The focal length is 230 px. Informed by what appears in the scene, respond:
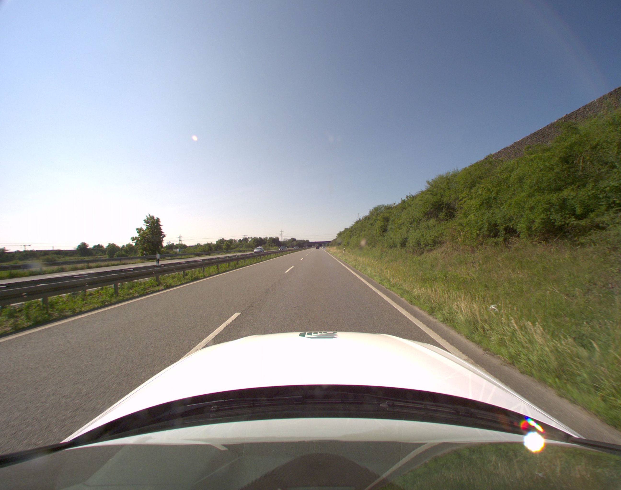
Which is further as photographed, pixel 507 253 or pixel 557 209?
pixel 507 253

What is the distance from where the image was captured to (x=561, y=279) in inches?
231

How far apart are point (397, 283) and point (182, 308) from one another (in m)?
6.47

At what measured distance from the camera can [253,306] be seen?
586cm

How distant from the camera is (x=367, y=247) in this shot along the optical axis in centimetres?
3121

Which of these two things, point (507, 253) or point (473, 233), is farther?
point (473, 233)

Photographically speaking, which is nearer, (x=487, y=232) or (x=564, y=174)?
(x=564, y=174)

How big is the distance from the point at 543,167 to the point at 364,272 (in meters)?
7.84

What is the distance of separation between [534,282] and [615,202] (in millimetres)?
2553

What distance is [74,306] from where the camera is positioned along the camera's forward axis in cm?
635

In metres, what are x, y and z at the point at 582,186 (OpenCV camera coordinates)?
(7.40, -1.58, 6.43)

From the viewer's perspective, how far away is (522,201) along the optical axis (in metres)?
7.56

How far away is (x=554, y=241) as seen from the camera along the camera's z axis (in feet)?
24.2

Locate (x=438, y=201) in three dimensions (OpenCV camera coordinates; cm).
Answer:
(855, -287, 1606)

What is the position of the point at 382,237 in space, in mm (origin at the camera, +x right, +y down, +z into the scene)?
(7256, -686, 25073)

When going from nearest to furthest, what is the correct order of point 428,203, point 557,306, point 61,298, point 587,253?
point 557,306 < point 587,253 < point 61,298 < point 428,203

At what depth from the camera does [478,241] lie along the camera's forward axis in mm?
10110

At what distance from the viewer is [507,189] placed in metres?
9.43

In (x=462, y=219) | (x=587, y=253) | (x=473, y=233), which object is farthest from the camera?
(x=462, y=219)

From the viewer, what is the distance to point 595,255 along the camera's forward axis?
17.0ft

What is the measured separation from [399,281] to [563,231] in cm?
521

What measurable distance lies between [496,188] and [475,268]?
3.68 m

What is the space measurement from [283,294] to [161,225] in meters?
36.4
